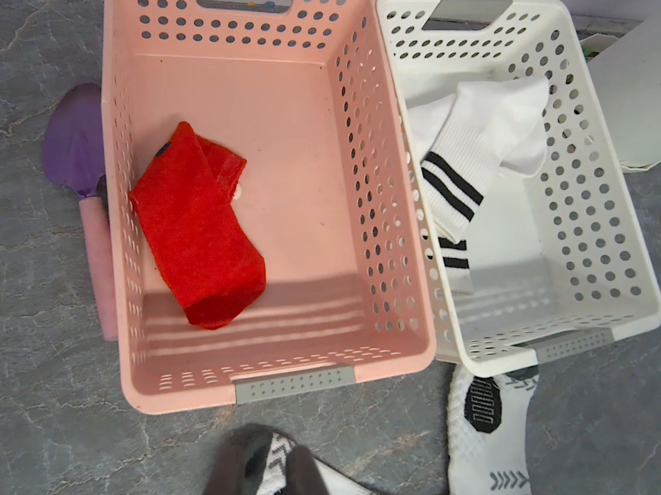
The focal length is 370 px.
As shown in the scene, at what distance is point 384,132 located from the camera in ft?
1.044

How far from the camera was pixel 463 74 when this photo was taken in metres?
0.459

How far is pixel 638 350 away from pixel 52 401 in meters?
0.582

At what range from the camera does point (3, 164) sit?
25.9 centimetres

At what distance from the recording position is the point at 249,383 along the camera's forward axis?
22.5cm

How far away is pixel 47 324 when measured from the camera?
0.251 metres

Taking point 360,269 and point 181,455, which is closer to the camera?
point 181,455

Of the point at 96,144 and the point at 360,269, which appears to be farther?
the point at 360,269

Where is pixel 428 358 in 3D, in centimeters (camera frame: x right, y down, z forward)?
(6.4, 7.2, 27.7)

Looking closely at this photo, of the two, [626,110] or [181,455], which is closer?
[181,455]

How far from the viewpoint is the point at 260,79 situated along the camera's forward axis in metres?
0.361

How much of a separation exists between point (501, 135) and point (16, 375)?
48.0 cm

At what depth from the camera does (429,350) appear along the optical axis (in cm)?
27.8

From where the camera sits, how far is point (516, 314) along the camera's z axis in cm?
42.3

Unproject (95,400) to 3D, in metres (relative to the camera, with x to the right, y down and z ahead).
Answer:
(-0.179, 0.110, 0.255)

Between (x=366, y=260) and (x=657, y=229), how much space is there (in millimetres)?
397

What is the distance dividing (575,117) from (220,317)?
1.237 ft

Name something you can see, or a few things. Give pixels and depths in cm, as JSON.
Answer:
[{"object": "pink basket", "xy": [292, 382], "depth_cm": 23.7}, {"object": "plain red sock", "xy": [199, 228], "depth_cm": 28.0}, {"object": "purple trowel", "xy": [76, 147], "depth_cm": 26.3}]
